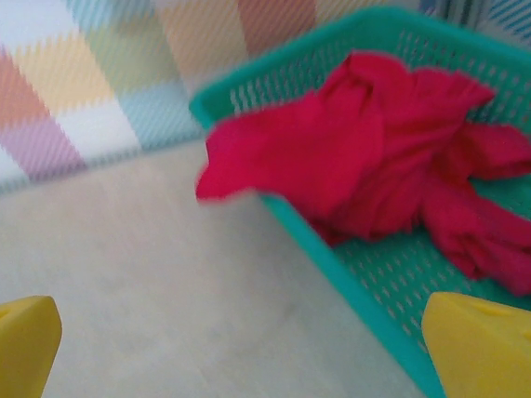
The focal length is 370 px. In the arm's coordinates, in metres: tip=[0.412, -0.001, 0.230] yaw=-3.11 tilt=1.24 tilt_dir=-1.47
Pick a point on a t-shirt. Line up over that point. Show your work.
T-shirt: at (369, 152)
Where the gripper would land: below the picture
Error right in the picture ≈ 0.078 m
Error up in the picture ≈ 0.167 m
Picture right, in the arm's axes = (cos(yaw), sin(yaw)) = (cos(-3.11), sin(-3.11)) = (-1.000, -0.032)
Picture up, in the arm's axes = (-sin(yaw), cos(yaw)) = (0.032, -1.000)
Move = error right * picture right + error up * picture up = 0.078 * (-1.000, -0.032) + 0.167 * (0.032, -1.000) = (-0.073, -0.169) m
Goal = tip + move = (0.412, -0.001) + (-0.073, -0.169) = (0.339, -0.170) m
Length of the move = sqrt((-0.073)^2 + (-0.169)^2) = 0.184 m
Lined up already (within 0.02 m)? 0.184 >= 0.02, so no
